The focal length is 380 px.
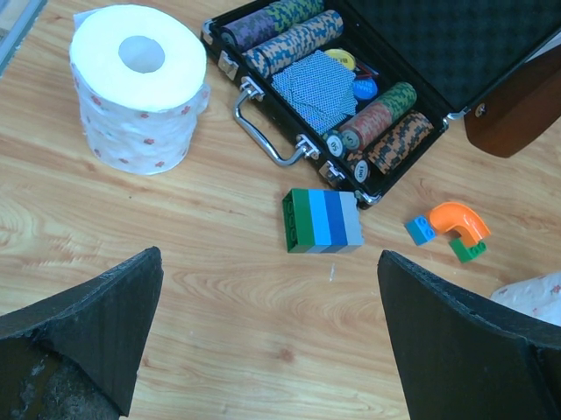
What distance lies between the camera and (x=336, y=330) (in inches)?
15.68

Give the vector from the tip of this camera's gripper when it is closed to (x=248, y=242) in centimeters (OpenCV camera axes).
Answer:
(-3.0, 1.6, 25.4)

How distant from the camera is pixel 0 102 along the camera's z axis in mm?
371

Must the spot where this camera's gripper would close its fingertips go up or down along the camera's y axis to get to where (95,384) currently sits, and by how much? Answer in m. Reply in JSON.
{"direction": "down", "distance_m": 0.024}

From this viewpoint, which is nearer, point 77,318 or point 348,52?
point 77,318

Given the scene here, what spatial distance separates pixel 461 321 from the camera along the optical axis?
8.6 centimetres

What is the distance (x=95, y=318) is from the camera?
3.57 inches

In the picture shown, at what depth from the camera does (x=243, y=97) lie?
1.457 feet

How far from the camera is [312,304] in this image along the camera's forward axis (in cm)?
40.0

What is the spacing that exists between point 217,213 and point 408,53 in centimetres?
36.5

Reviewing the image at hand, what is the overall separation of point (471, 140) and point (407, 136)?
16.9 cm

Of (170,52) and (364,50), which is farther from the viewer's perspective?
(364,50)

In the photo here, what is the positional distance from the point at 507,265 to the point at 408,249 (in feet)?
0.531

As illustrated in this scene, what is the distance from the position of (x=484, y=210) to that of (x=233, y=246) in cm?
37.3

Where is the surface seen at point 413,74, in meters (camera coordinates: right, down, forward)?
(0.189, -0.193, 0.544)

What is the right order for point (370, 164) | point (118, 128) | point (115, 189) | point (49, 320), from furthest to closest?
point (370, 164), point (115, 189), point (118, 128), point (49, 320)

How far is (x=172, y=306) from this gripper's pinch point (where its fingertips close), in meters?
0.237

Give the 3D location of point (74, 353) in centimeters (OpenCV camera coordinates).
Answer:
(-4.5, 3.1, 8.1)

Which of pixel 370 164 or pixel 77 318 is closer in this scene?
pixel 77 318

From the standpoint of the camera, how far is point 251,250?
1.315 feet

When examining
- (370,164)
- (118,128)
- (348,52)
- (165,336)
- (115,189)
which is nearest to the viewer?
(118,128)

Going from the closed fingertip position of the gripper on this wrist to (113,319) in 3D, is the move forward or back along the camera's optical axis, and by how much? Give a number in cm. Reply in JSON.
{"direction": "back", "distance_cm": 4.7}

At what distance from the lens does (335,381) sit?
0.377 m

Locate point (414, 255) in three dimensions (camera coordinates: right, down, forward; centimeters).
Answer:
(16.5, 5.7, 47.0)

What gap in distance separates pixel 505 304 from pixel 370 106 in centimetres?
29.1

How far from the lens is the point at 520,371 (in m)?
0.066

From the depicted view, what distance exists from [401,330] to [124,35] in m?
0.314
